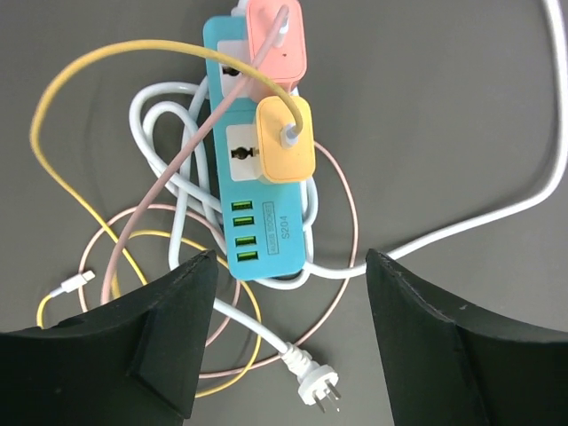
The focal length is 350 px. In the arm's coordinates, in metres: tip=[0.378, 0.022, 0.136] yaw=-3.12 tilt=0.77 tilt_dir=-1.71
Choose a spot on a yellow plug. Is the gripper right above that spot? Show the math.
Yellow plug: at (287, 163)
Spot straight below the gripper: (276, 232)
Error right in the picture ≈ 0.002 m
Error up in the picture ≈ 0.041 m
Picture right, in the arm's axes = (cos(yaw), sin(yaw)) = (cos(-3.12), sin(-3.12)) = (-1.000, -0.022)
Picture up, in the arm's axes = (-sin(yaw), cos(yaw)) = (0.022, -1.000)
Move = error right × picture right + error up × picture up = 0.002 × (-1.000, -0.022) + 0.041 × (0.022, -1.000) = (-0.001, -0.041) m
Goal = tip + move = (0.378, 0.022) + (-0.001, -0.041) = (0.377, -0.019) m
Length of the move = √((-0.001)² + (-0.041)²) = 0.041 m
Lined up (within 0.02 m)? 0.041 ≥ 0.02, so no
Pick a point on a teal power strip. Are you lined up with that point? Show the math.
Teal power strip: at (261, 212)
Spot straight below the gripper: (276, 232)
Error right in the picture ≈ -0.009 m
Error up in the picture ≈ 0.012 m
Picture right, in the arm's axes = (cos(yaw), sin(yaw)) = (cos(-3.12), sin(-3.12)) = (-1.000, -0.022)
Picture up, in the arm's axes = (-sin(yaw), cos(yaw)) = (0.022, -1.000)
Move = error right × picture right + error up × picture up = -0.009 × (-1.000, -0.022) + 0.012 × (0.022, -1.000) = (0.009, -0.012) m
Goal = tip + move = (0.378, 0.022) + (0.009, -0.012) = (0.387, 0.010) m
Length of the move = √(0.009² + (-0.012)²) = 0.015 m
Lined up (within 0.02 m)? 0.015 < 0.02, so yes
